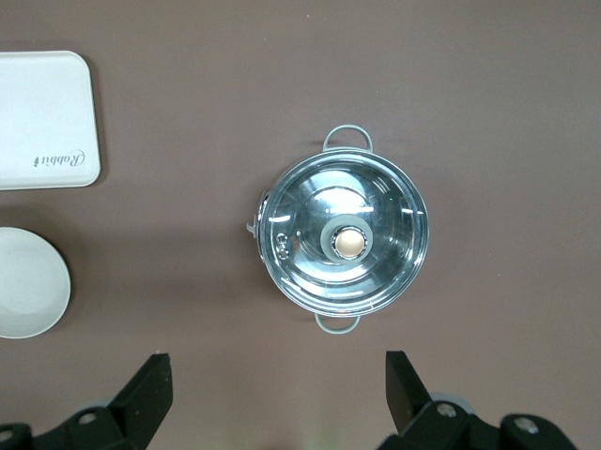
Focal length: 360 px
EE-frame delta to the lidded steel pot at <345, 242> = Right by 0.07 meters, then up by 0.00 meters, then forward by 0.31 meters
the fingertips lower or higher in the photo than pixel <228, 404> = Higher
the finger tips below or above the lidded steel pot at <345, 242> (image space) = Below
